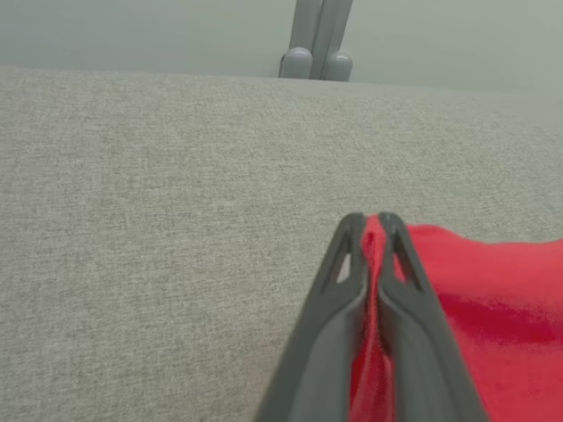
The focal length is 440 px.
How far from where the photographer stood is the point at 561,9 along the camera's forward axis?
62.8 cm

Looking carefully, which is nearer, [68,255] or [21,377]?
[21,377]

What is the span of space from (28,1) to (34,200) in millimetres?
392

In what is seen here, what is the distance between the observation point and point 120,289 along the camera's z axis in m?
0.189

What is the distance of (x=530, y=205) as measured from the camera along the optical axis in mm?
255

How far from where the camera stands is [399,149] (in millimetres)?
277

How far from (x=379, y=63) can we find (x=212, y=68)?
250 millimetres

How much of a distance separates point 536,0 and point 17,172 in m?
0.718

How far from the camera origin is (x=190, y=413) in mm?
160

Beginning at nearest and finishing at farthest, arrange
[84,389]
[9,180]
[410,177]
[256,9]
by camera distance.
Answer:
[84,389]
[9,180]
[410,177]
[256,9]

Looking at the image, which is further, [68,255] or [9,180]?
[9,180]

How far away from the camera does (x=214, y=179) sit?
236 millimetres

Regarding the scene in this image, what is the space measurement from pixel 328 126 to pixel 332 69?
1.269 ft

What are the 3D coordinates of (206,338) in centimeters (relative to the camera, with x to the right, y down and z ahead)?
(-2.8, 5.0, 17.8)

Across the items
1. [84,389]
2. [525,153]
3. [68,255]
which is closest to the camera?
[84,389]

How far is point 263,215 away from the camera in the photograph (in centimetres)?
22.3

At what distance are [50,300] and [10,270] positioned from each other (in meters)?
0.022

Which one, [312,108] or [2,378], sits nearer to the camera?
[2,378]

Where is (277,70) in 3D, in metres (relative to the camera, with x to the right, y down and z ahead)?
(-0.004, -0.200, 0.621)

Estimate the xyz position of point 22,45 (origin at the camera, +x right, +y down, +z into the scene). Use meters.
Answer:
(-0.289, -0.189, 0.532)

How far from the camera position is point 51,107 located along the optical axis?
26.2 centimetres

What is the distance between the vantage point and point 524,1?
60.6 centimetres

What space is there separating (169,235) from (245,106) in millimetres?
117
